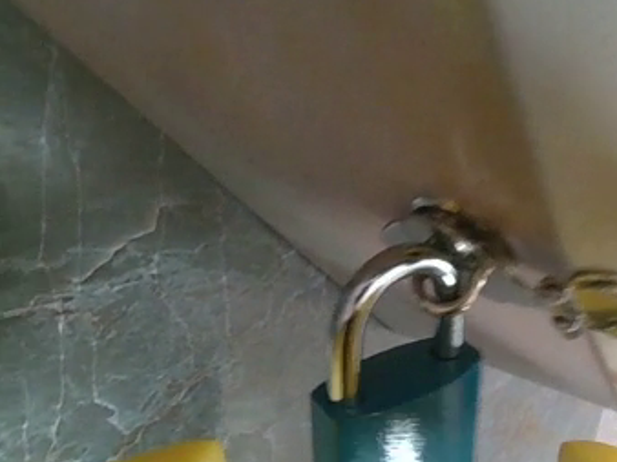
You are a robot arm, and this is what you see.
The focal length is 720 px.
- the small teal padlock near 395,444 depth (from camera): 93 millimetres
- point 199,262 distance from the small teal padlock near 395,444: 57 millimetres
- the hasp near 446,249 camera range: 85 millimetres
